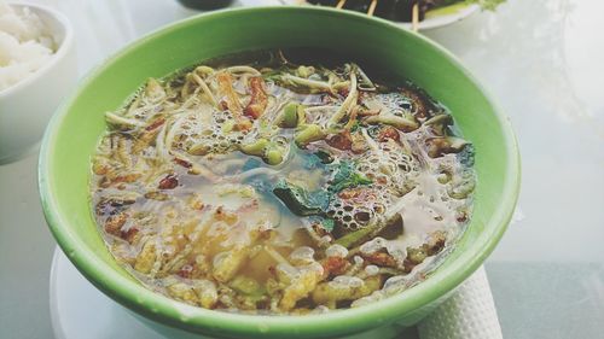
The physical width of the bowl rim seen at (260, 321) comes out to 0.163 m.
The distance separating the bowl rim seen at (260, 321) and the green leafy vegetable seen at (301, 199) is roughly 0.092 m.
